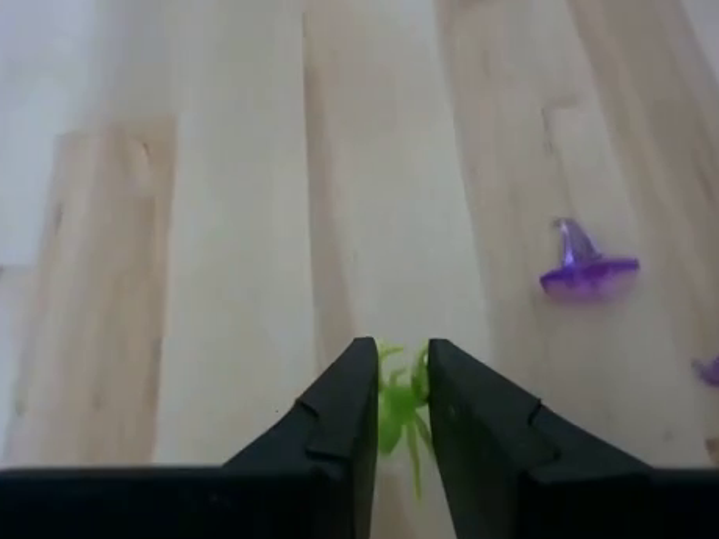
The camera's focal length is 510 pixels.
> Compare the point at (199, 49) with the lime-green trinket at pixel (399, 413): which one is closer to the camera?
lime-green trinket at pixel (399, 413)
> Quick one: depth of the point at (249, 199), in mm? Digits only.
154
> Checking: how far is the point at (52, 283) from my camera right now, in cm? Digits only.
15.2
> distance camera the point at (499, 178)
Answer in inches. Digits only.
5.7
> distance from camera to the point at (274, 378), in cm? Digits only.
13.3
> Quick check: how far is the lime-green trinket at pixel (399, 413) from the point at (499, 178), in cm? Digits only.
7.2
